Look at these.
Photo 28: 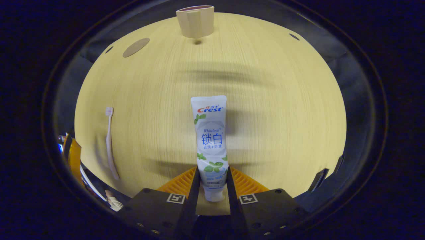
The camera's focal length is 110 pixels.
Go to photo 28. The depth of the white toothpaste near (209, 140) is 114 mm.
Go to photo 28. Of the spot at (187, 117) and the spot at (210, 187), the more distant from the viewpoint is the spot at (187, 117).
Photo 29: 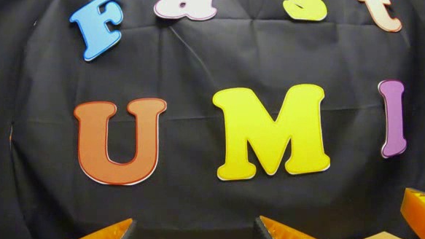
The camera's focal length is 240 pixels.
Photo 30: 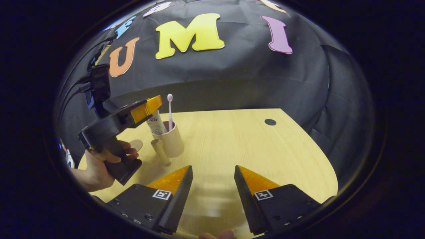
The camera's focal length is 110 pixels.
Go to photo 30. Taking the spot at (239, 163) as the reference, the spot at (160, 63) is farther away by 156 mm.
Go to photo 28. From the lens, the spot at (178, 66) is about 148 mm away.
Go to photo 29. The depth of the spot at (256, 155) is 702 mm.
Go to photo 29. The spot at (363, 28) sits 754 mm from the camera.
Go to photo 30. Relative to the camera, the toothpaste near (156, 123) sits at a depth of 232 mm.
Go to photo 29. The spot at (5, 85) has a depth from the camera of 607 mm.
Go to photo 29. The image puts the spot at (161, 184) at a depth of 688 mm.
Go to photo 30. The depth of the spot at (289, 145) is 293 mm.
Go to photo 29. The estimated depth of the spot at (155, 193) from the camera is 678 mm.
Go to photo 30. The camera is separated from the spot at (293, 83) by 417 mm.
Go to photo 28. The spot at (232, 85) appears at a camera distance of 146 mm.
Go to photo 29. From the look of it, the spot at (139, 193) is 675 mm from the camera.
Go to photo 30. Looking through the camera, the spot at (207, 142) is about 349 mm away.
